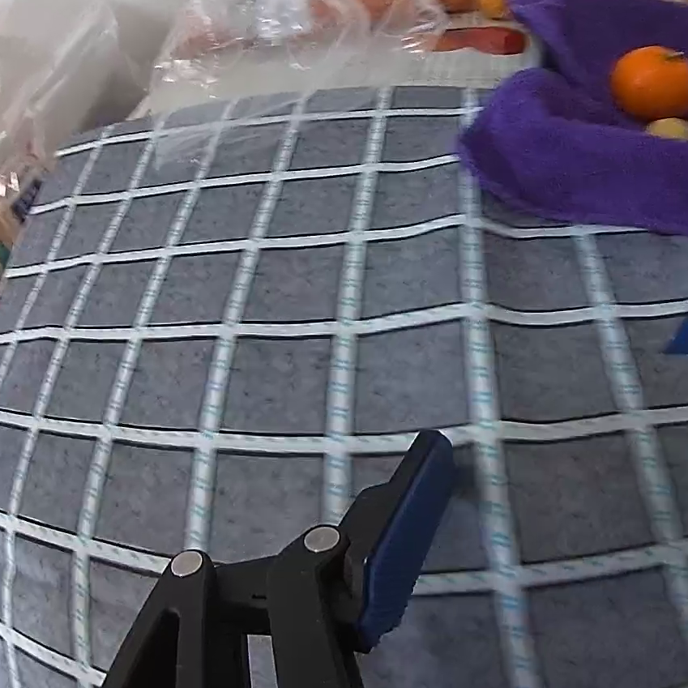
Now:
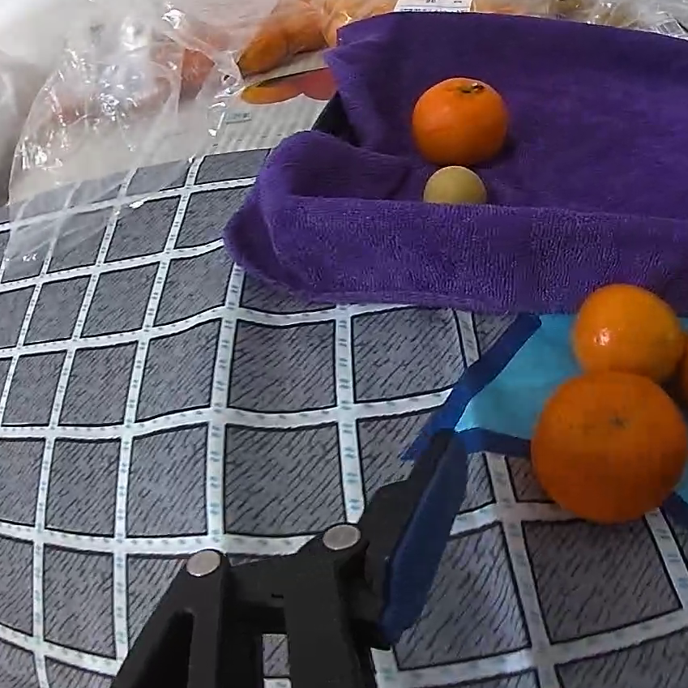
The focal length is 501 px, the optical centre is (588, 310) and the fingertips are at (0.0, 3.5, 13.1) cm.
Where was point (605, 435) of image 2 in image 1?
out of view
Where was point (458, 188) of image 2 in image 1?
[684, 135]
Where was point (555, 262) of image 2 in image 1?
out of view
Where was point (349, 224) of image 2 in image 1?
[613, 148]
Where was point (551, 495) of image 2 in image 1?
out of view
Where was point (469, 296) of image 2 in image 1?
out of view
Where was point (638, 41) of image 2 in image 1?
out of view
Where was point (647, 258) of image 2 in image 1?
out of view
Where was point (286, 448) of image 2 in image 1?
[549, 342]
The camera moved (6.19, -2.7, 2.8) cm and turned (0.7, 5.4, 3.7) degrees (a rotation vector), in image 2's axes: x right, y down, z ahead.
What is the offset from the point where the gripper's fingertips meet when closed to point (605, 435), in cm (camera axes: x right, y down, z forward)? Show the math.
In image 1: out of view, so can't triangulate
Depth ≈ 11.6 cm
Right of the camera = (x − centre x) × depth / focal length = (605 − 588) × 11.6 / 501 = 0.4 cm
Down from the camera = (y − centre y) × depth / focal length = (435 − 310) × 11.6 / 501 = 2.9 cm
Offset = (right, down, depth) − fingertips = (0.4, 2.9, 11.6) − (0.0, 3.5, 13.1) = (0.4, -0.6, -1.5) cm
Would the fingertips close on that exact spot? yes
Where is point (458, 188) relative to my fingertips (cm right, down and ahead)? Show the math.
In image 1: (684, 135)
Lens distortion: small
Without the rotation = (684, 135) rotated by (-0.7, -5.4, -3.7) degrees = (624, 140)
Shift in x = 624 − 458 = 166 px
Pixels from centre = 624 − 588 = 36 px
Depth = (focal length × move right − pixels from centre × move ahead) / shift = (501 × 6.19 − 36 × 2.8) / 166 = (3101.19 − 100.8) / 166 = 3000.39 / 166 = 18.1 cm
Right of the camera ≈ -4.9 cm
Down from the camera ≈ -4.6 cm
Offset = (right, down, depth) − fingertips = (-4.9, -4.6, 18.1) − (0.0, 3.5, 13.1) = (-4.9, -8.1, 5.0) cm
Would the fingertips close on that exact spot? no
